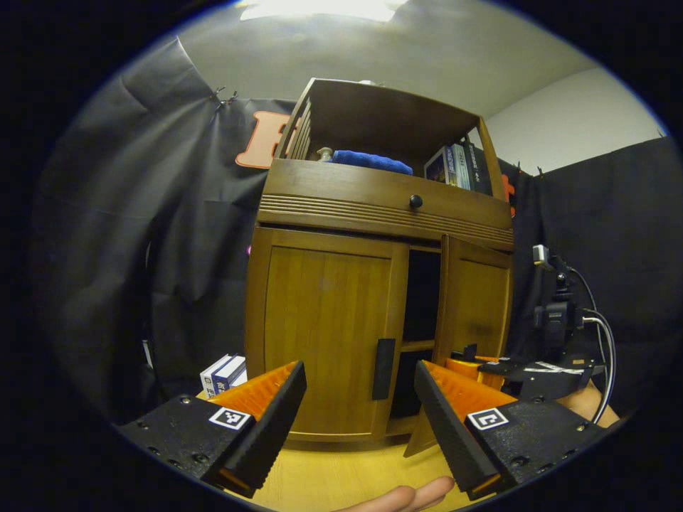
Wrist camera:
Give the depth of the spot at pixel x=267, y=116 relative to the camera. ~75.3 cm
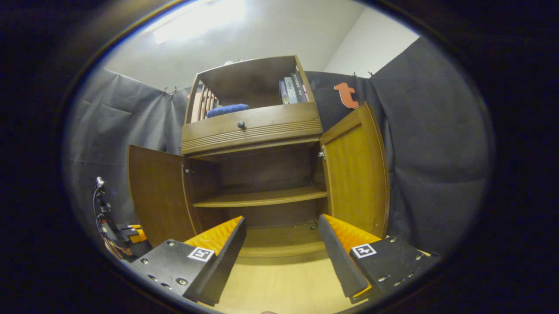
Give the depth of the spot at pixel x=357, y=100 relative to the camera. ~96.7 cm
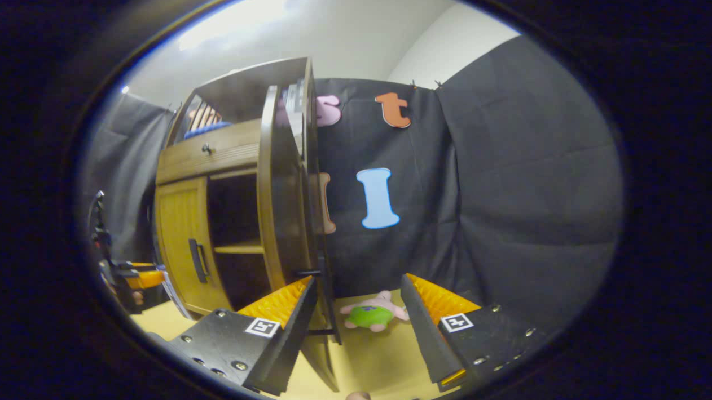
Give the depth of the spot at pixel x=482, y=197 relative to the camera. ~72.4 cm
